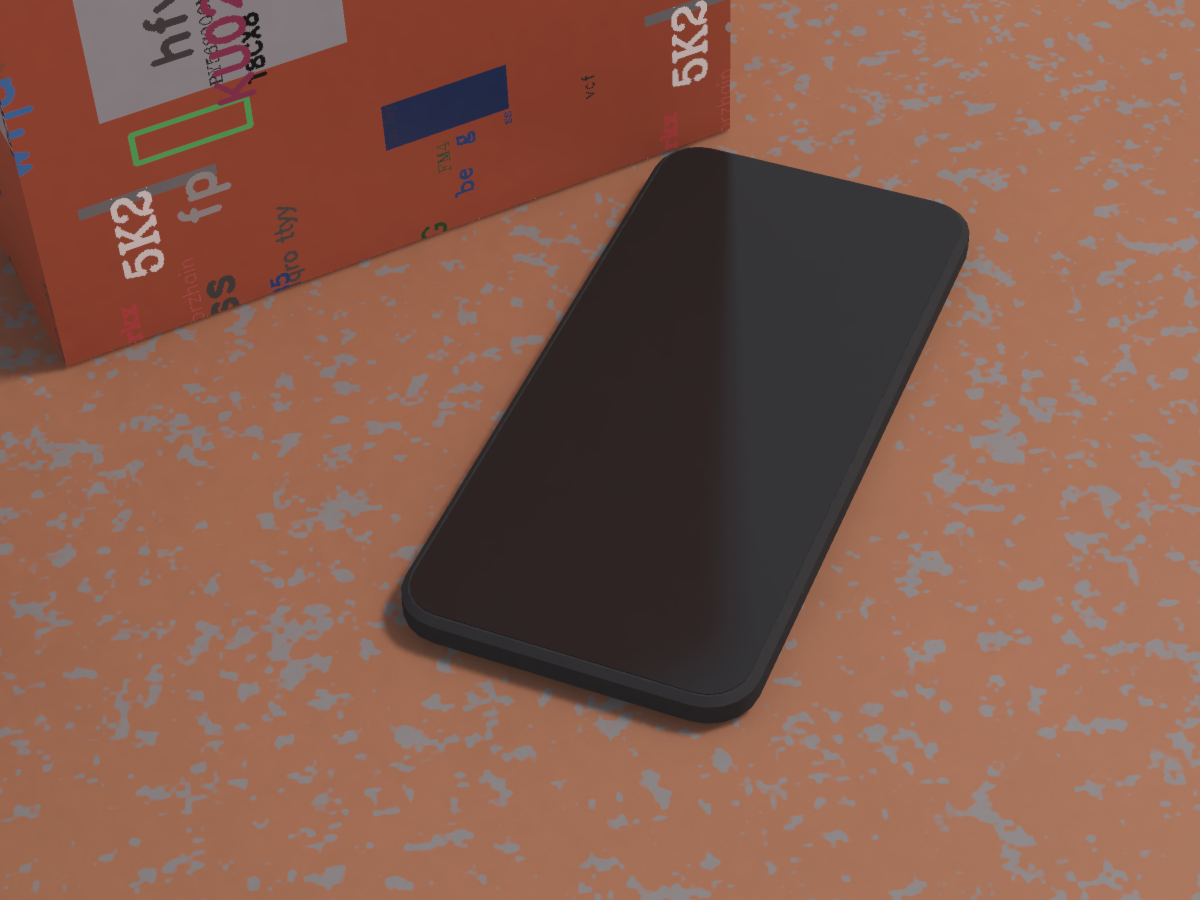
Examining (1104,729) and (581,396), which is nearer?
(1104,729)

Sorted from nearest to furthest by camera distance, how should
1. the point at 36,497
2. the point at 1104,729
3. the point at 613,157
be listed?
the point at 1104,729 → the point at 36,497 → the point at 613,157

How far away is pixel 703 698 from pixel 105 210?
0.562 feet

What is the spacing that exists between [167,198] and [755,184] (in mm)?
138

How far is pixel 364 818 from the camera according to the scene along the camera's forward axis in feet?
1.653

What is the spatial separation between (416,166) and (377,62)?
0.033 metres

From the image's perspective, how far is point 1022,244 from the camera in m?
0.611

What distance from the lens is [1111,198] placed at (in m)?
0.622

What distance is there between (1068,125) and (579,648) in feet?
0.675

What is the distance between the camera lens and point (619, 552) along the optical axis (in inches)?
21.18

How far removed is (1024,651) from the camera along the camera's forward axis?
52.7 centimetres

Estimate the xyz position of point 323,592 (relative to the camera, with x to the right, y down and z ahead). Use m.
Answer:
(-0.057, 0.029, 0.544)

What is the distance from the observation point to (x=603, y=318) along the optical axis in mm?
587

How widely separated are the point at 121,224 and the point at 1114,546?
0.224 meters

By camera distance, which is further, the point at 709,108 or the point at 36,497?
the point at 709,108

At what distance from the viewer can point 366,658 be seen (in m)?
0.531

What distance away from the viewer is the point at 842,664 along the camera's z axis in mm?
526

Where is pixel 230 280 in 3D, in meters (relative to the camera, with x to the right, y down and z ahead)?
(-0.084, -0.039, 0.598)

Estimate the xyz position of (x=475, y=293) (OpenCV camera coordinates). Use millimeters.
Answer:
(-29, -36, 606)

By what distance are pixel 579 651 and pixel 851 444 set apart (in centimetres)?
7.9

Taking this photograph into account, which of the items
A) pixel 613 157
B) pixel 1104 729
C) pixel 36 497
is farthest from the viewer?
pixel 613 157

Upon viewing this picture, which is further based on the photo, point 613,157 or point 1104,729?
point 613,157

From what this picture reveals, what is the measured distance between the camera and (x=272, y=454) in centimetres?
57.2
